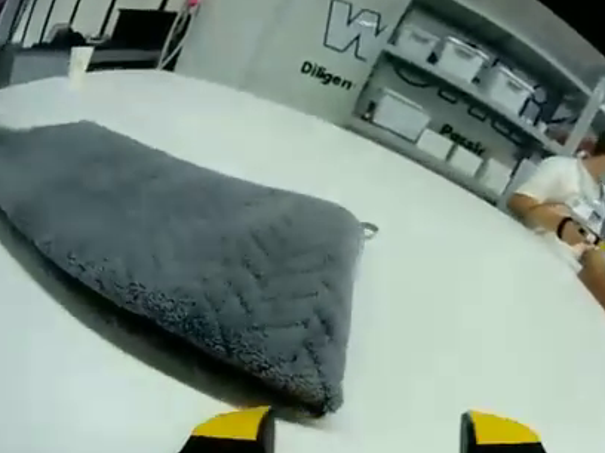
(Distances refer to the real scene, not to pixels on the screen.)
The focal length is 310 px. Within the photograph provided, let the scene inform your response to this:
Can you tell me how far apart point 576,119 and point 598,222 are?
1911mm

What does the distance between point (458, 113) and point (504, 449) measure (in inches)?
109.75

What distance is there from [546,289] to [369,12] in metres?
2.596

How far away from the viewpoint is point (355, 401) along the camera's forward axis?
15.2 cm

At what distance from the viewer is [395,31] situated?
2.177 metres

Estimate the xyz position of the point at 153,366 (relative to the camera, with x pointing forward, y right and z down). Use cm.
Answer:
(13.3, -7.8, 6.6)

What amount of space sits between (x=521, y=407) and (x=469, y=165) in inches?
92.00

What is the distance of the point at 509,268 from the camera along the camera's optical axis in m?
0.447

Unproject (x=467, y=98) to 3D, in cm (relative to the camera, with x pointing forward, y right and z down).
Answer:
(224.4, 132.9, -114.5)

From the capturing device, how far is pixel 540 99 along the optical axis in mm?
2047

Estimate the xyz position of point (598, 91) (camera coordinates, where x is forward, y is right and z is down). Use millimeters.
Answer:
(1357, 2038, -1132)

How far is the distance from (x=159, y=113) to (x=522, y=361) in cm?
64.7

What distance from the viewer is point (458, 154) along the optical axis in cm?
211.9

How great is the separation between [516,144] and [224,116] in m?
2.673

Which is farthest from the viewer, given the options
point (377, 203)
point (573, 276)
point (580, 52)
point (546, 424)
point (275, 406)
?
point (580, 52)

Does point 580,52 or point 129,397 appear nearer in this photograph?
point 129,397

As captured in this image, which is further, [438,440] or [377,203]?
[377,203]

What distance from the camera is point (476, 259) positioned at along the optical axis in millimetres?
416

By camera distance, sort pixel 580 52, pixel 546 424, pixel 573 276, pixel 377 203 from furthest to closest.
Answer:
pixel 580 52 → pixel 573 276 → pixel 377 203 → pixel 546 424

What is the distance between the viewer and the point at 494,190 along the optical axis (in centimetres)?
210.7

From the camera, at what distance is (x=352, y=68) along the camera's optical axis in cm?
240.2

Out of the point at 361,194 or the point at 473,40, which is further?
the point at 473,40

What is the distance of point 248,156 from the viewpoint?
442 mm
